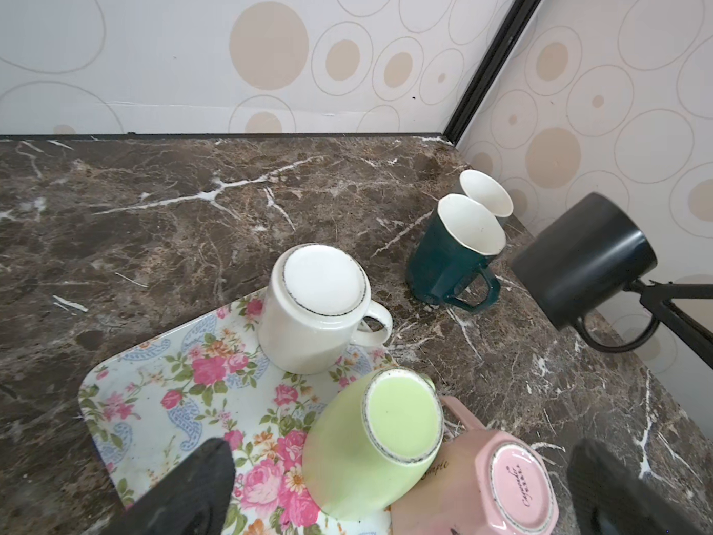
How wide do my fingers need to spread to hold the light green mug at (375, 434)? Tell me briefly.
Approximately 7.2 cm.
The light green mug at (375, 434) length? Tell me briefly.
11.7 cm or so.
